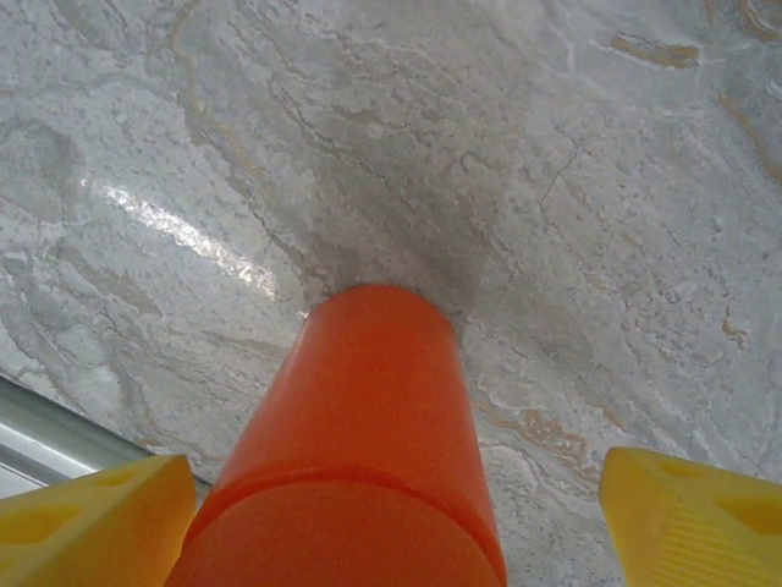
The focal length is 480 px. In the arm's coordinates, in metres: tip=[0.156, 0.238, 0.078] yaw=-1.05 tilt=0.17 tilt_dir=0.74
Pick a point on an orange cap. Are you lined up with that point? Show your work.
Orange cap: at (351, 483)
Spot straight below the gripper: (403, 348)
Gap right in the image ≈ -0.006 m
Gap up in the image ≈ 0.012 m (measured in the arm's xy plane; from this camera angle, the point appears below the landing spot)
Image right, in the arm's axes = (cos(yaw), sin(yaw)) = (cos(-1.05), sin(-1.05)) = (0.498, -0.867)
Image up, in the arm's axes = (-sin(yaw), cos(yaw)) = (0.867, 0.498)
Move = gap right * image right + gap up * image up = -0.006 * (0.498, -0.867) + 0.012 * (0.867, 0.498) = (0.007, 0.011) m
Target = tip + move = (0.156, 0.238) + (0.007, 0.011) = (0.163, 0.249) m
Distance to move = sqrt(0.007^2 + 0.011^2) = 0.013 m
Lined up (within 0.02 m)? 0.013 < 0.02, so yes
